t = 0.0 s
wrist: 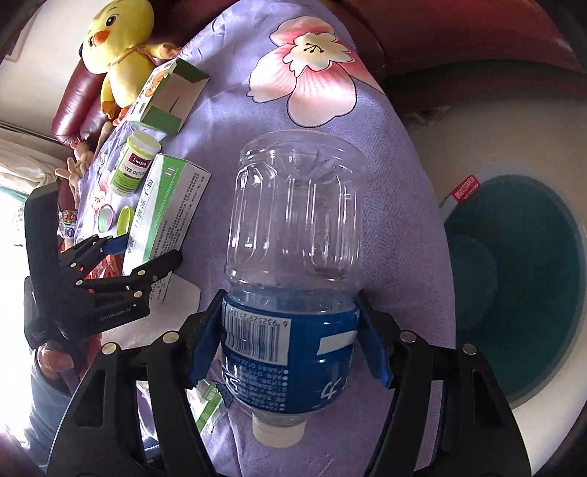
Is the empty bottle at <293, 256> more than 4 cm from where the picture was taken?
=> yep
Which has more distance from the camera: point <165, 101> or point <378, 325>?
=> point <165, 101>
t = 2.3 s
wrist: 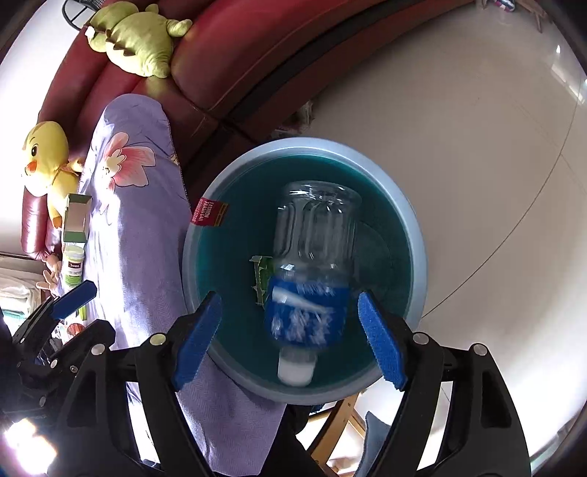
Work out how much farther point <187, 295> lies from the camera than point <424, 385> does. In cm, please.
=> 16.5 cm
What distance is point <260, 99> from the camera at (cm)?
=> 46.8 cm
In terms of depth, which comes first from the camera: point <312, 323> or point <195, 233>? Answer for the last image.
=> point <312, 323>
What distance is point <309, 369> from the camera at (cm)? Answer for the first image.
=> 7.7 cm
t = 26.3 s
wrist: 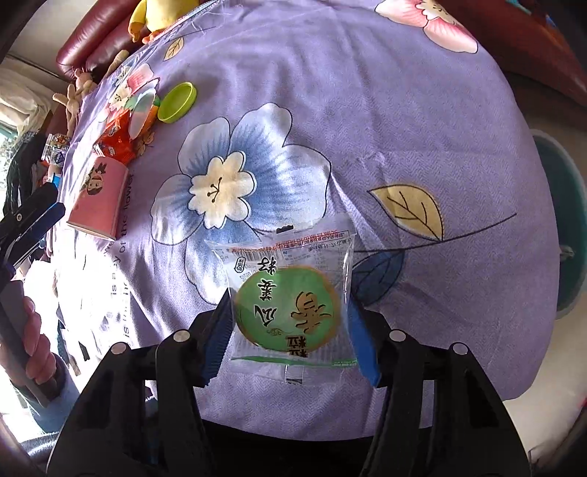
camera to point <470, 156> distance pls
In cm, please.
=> 10.9 cm
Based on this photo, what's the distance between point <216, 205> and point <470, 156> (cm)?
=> 19.2 cm
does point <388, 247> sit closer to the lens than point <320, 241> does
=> nope
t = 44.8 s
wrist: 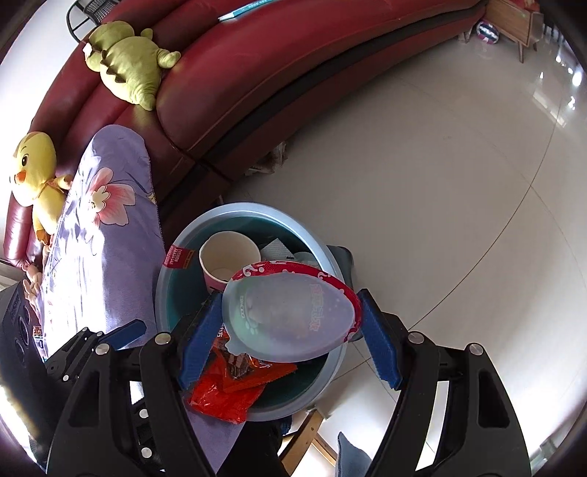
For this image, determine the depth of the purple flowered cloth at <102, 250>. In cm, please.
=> 21.8 cm
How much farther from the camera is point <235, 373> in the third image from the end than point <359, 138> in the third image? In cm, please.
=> 4.3 cm
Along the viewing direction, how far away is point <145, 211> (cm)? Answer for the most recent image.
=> 32.7 cm
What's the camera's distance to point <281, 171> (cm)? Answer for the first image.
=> 9.9 cm
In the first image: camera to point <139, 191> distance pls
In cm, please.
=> 27.4 cm
